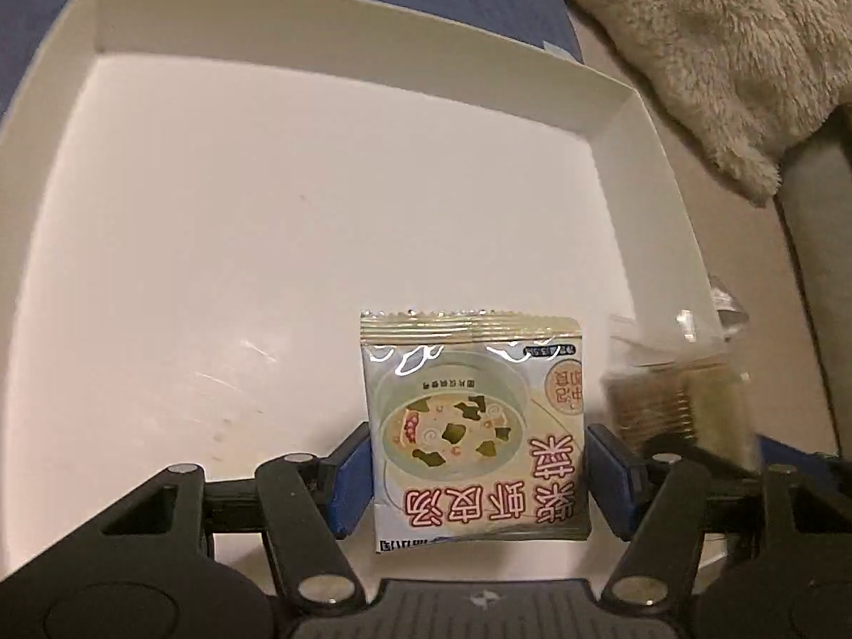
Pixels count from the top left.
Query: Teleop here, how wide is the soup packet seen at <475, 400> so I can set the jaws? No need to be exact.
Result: Approx. 0.05 meters.
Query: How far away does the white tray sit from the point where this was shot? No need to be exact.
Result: Approx. 0.21 meters.
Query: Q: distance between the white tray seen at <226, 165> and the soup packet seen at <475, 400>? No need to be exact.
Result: Approx. 0.17 meters.
